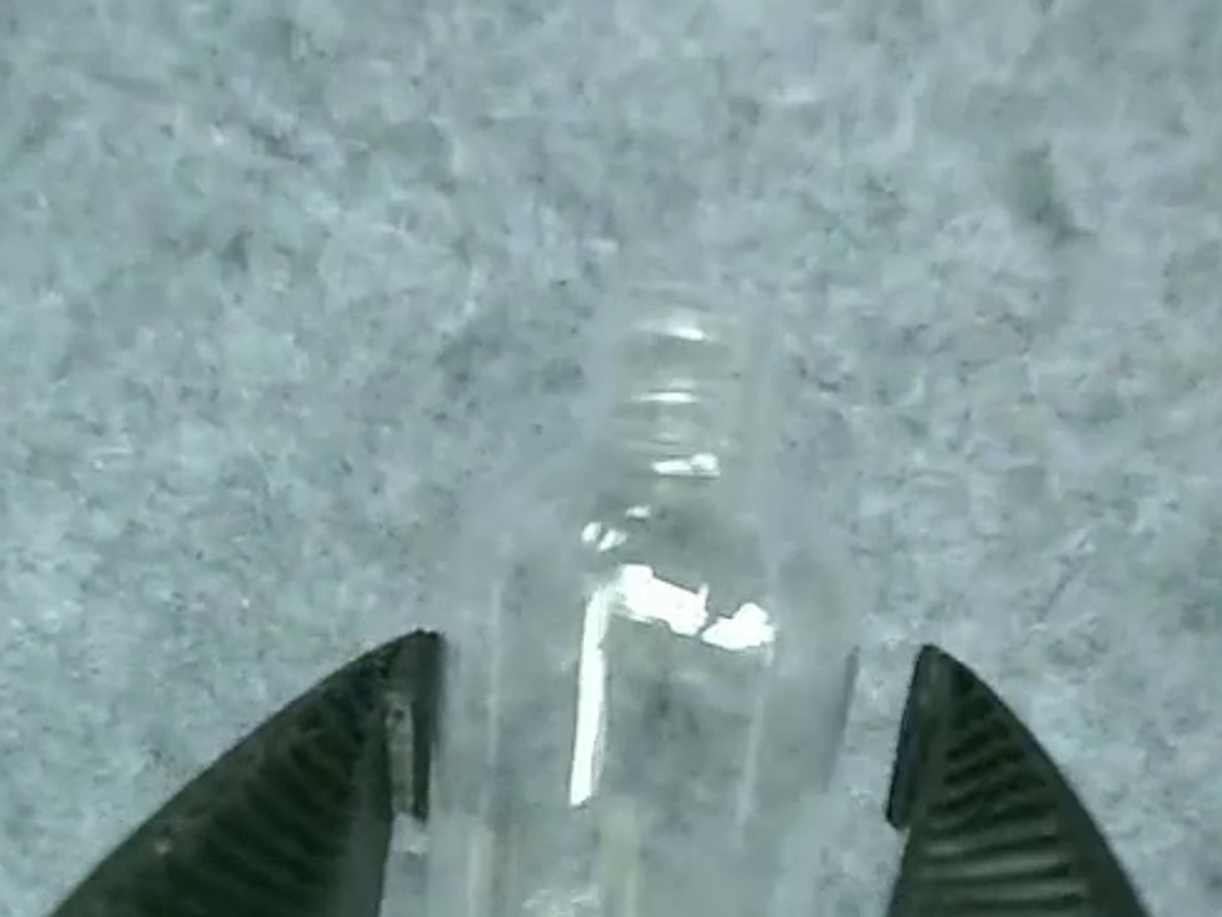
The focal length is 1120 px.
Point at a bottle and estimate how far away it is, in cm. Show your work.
Pixel: (656, 634)
Edges: (451, 661), (848, 705)
Size in pixels = sqrt((848 - 451)**2 + (705 - 661)**2) = 399 px
True size ~ 5.0 cm
Depth = focal length * true size / size in pixels = 1120 * 5.0 / 399 = 14.0 cm
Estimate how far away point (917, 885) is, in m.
0.090
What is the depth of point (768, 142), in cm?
12.4
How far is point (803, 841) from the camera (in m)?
0.144
